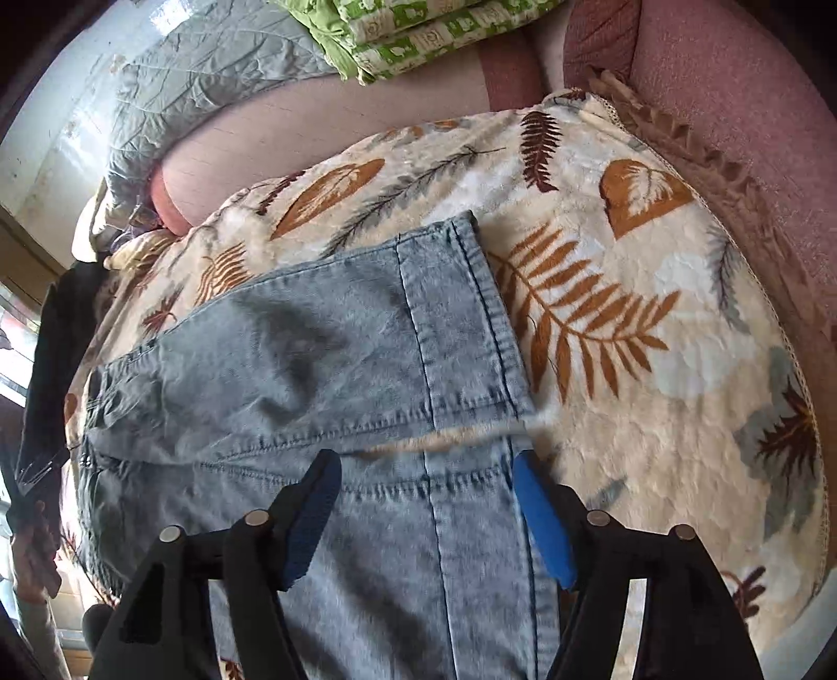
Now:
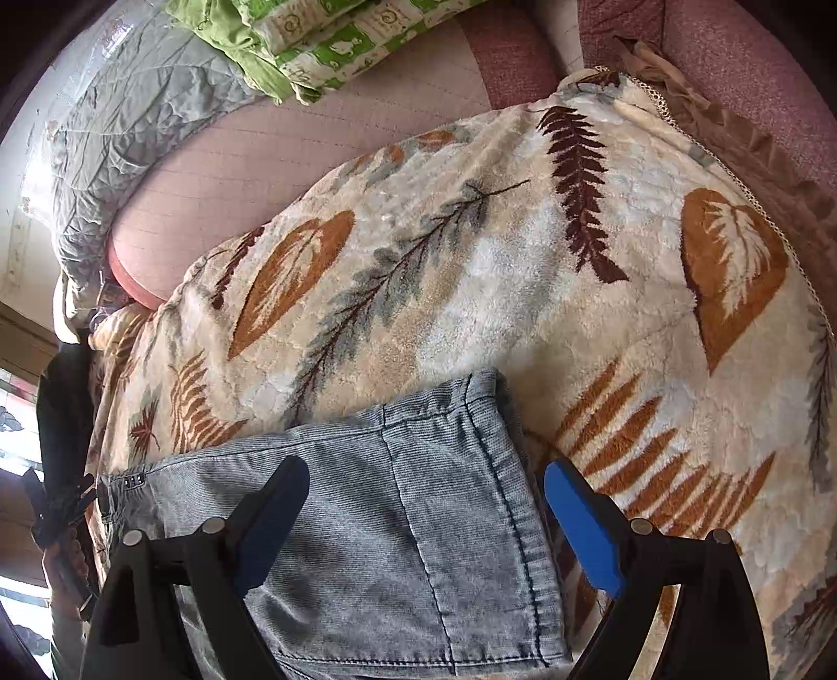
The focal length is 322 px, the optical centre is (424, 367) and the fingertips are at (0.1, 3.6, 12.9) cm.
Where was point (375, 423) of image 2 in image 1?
[392, 243]
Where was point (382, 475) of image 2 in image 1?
[391, 274]
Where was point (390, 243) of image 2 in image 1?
[409, 173]
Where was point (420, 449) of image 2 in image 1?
[420, 254]
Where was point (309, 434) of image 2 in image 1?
[341, 256]
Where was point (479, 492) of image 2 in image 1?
[458, 273]
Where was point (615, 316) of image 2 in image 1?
[548, 205]
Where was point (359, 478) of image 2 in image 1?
[374, 276]
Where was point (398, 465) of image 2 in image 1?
[403, 265]
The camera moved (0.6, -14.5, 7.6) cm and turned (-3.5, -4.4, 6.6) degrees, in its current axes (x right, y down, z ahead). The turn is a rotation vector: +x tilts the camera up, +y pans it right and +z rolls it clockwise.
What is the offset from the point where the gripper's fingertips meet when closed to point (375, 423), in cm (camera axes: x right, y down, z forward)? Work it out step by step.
Match in image 1: (392, 243)
Lens distortion: small
Without the rotation = (392, 243) rotated by (3.5, 4.4, -6.6) degrees = (401, 224)
Parallax in y = 224 − 423 = -199 px
Pixels from centre = 224 − 367 = -143 px
Depth = (focal length × move down − pixels from centre × move ahead) / parallax = (322 × (-14.5) − (-143) × 7.6) / (-199) = (-4669 − (-1086.8)) / (-199) = -3582.2 / (-199) = 18.0 cm
Right of the camera = (x − centre x) × depth / focal length = (375 − 424) × 18.0 / 322 = -2.7 cm
Down from the camera = (y − centre y) × depth / focal length = (423 − 367) × 18.0 / 322 = 3.1 cm
Offset = (right, down, depth) − fingertips = (-2.7, 3.1, 18.0) − (0.1, 3.6, 12.9) = (-2.8, -0.5, 5.1) cm
Between the fingers? no
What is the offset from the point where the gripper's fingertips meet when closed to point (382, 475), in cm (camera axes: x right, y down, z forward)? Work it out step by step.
Match in image 1: (391, 274)
Lens distortion: small
Without the rotation = (391, 274) rotated by (3.5, 4.4, -6.6) degrees = (404, 256)
Parallax in y = 256 − 475 = -219 px
Pixels from centre = 256 − 367 = -111 px
Depth = (focal length × move down − pixels from centre × move ahead) / parallax = (322 × (-14.5) − (-111) × 7.6) / (-219) = (-4669 − (-843.6)) / (-219) = -3825.4 / (-219) = 17.5 cm
Right of the camera ≈ -2.4 cm
Down from the camera ≈ 6.1 cm
Offset = (right, down, depth) − fingertips = (-2.4, 6.1, 17.5) − (0.1, 3.6, 12.9) = (-2.5, 2.5, 4.6) cm
Between the fingers? no
